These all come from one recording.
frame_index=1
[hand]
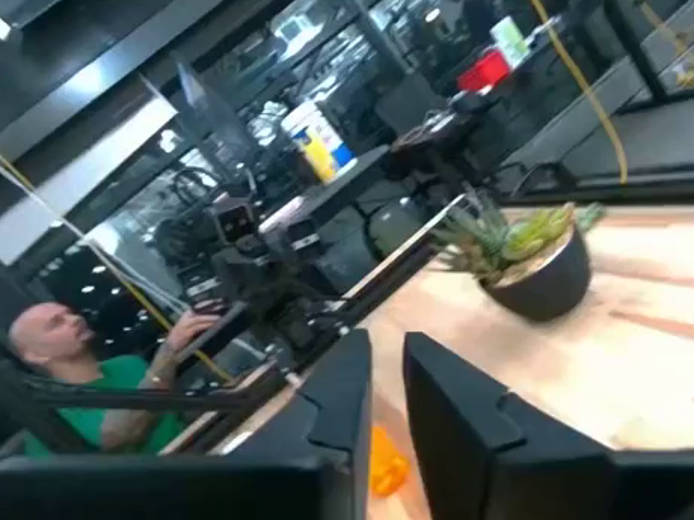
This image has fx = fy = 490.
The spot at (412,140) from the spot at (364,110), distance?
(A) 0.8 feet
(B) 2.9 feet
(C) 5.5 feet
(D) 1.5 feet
(B)
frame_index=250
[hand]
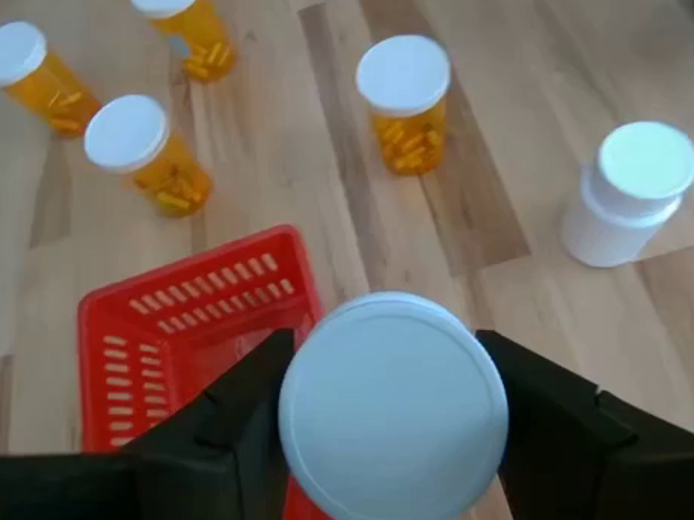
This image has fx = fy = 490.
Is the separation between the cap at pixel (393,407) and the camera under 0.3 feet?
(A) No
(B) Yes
(B)
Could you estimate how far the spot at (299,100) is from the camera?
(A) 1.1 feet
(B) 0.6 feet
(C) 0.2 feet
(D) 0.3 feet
(A)
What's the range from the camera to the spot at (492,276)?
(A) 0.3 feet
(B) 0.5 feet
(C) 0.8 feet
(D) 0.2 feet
(C)
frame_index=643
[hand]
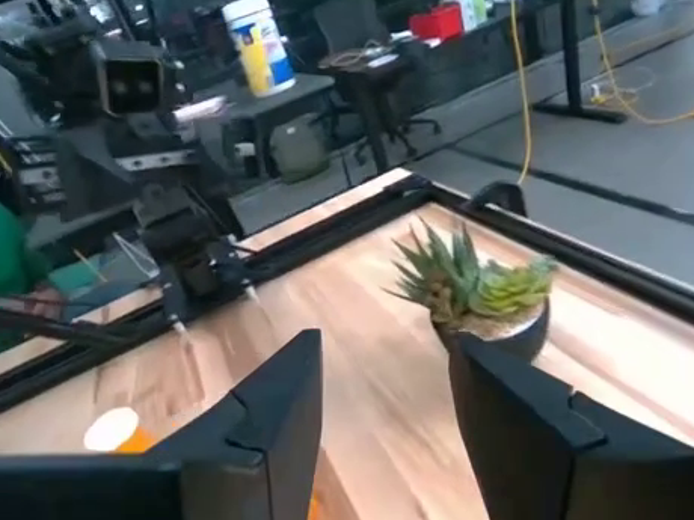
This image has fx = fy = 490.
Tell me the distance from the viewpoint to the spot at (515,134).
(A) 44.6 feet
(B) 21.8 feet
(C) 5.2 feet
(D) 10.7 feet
(D)
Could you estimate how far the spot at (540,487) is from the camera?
0.2 feet
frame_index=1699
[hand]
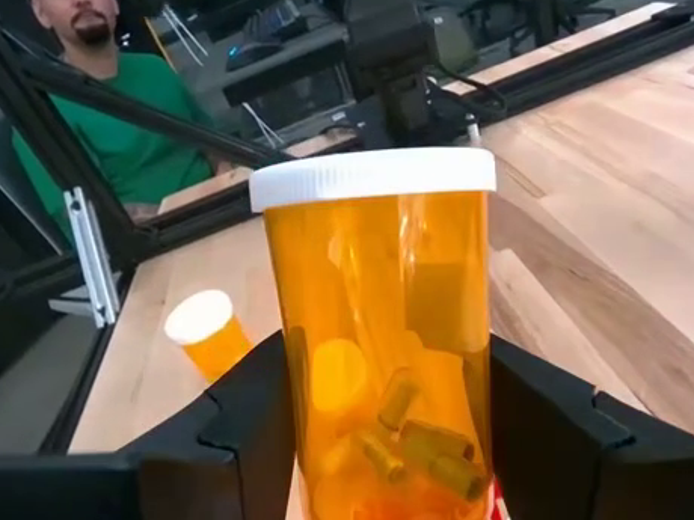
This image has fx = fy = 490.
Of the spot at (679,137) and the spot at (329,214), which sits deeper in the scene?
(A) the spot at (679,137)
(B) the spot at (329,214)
(A)
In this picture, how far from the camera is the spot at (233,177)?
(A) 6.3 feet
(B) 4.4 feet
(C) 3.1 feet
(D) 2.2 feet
(D)
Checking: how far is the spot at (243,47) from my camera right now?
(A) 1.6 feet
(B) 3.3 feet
(B)
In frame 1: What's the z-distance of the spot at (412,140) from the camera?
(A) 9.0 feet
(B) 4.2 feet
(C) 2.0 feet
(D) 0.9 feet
(A)
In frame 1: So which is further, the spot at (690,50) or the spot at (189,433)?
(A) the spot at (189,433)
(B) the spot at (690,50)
(B)
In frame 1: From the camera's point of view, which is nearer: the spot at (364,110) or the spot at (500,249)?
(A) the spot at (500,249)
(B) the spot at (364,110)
(A)
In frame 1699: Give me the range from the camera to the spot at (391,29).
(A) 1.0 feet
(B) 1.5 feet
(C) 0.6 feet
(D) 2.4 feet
(B)
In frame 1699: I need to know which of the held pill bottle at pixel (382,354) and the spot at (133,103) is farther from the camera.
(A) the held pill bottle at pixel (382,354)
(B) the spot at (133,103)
(B)
